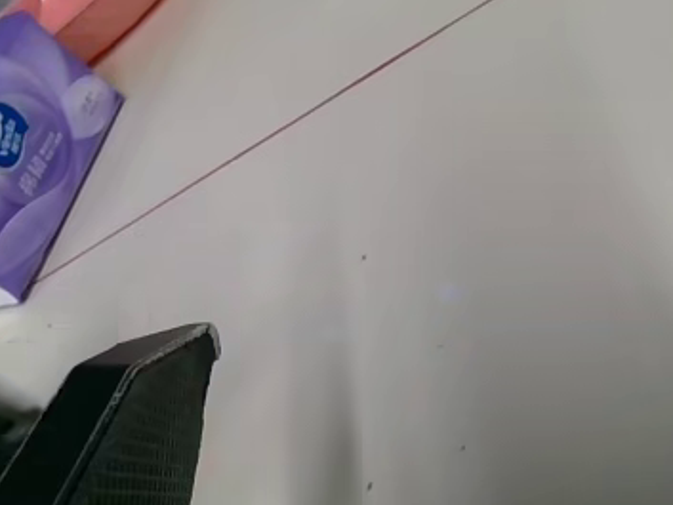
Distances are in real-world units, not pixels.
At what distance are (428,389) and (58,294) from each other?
189 millimetres

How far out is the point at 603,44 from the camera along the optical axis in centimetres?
19.6

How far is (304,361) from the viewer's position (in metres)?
0.190

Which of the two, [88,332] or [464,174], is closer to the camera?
[464,174]

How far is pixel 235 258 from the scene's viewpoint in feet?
0.770

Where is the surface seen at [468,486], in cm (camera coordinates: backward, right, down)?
(-14.4, 2.6, 4.6)

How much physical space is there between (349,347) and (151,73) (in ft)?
0.760

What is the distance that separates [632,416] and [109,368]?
96 mm

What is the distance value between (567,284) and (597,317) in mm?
11

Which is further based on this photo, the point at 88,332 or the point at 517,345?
the point at 88,332

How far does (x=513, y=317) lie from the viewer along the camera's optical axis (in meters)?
0.161

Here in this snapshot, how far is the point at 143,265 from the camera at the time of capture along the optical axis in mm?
270

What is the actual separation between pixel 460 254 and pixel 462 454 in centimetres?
5.1

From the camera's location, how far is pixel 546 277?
0.162 meters

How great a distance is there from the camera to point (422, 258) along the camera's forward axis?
0.613 ft

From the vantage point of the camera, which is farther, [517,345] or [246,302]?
[246,302]

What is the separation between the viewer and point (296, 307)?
0.203 m

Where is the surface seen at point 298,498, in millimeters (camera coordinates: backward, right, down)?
(-166, -9, 56)

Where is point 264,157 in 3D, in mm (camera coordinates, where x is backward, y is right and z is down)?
(-260, -25, -32)

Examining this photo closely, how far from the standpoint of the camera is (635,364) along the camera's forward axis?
13.8 cm
